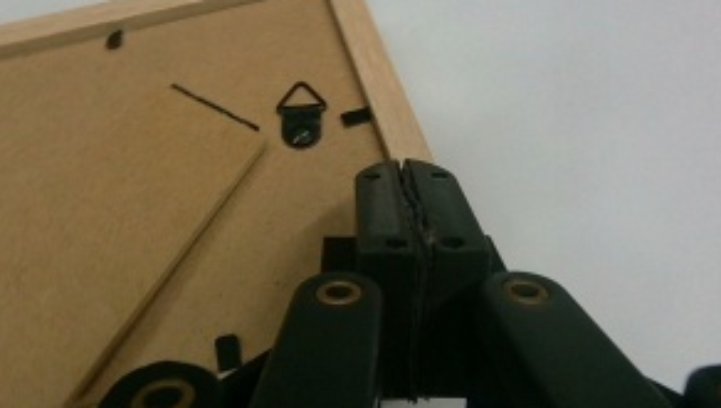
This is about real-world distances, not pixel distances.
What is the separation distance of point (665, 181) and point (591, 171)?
0.065ft

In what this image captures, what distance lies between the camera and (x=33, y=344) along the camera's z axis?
0.341 feet

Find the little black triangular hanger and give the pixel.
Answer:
[302, 114]

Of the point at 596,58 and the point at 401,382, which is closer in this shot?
the point at 401,382

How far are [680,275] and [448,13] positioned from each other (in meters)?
0.109

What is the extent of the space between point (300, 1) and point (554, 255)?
0.377 feet

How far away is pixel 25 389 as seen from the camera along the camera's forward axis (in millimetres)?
99

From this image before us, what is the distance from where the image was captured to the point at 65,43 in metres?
0.172

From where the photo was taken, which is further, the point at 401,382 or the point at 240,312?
the point at 240,312

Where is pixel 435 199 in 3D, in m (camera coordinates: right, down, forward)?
(0.013, -0.001, 0.092)

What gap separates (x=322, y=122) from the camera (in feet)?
0.491

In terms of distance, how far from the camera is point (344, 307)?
70mm

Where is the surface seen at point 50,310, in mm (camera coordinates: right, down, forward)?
(-64, 22, 110)

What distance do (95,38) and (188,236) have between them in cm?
9.5

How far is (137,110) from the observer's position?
6.14 inches

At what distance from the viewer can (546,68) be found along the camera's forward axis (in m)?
0.170

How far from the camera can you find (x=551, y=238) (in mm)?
141

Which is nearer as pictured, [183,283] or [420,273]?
[420,273]
